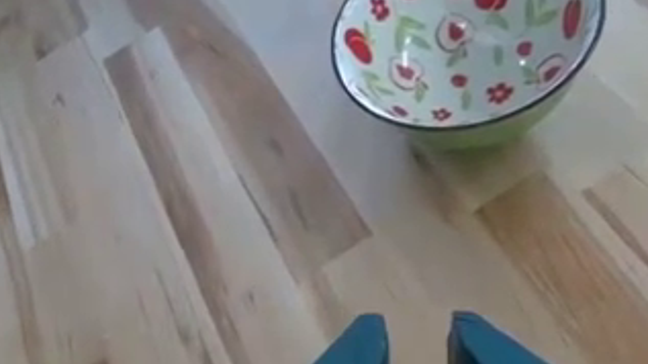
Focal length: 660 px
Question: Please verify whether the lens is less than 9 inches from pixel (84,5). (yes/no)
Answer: No.

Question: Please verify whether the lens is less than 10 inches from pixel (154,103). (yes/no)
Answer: No.

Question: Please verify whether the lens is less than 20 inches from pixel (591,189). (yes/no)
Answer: Yes.

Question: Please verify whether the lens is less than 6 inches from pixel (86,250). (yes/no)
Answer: No.

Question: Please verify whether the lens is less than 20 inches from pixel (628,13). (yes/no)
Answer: Yes.

